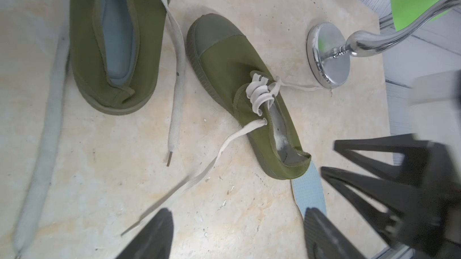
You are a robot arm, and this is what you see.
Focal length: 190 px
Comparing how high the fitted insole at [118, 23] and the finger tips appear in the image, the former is higher.
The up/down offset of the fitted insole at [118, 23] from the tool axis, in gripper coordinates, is 72 mm up.
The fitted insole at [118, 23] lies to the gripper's left.
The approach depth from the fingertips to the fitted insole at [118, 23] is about 130 mm.
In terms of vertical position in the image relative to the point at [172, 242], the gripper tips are further up.
